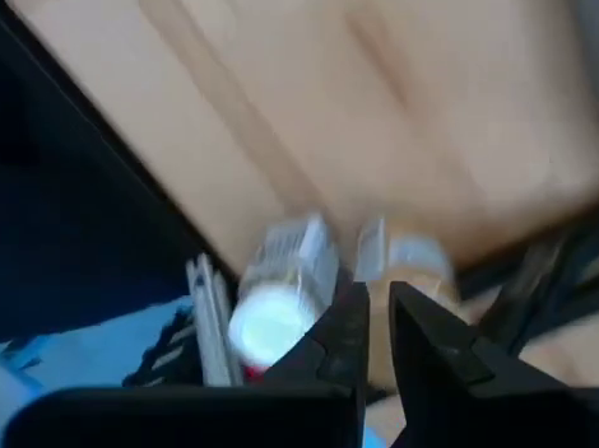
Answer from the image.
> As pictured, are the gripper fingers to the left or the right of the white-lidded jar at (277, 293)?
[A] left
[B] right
[B]
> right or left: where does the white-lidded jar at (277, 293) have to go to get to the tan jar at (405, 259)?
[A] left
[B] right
[B]
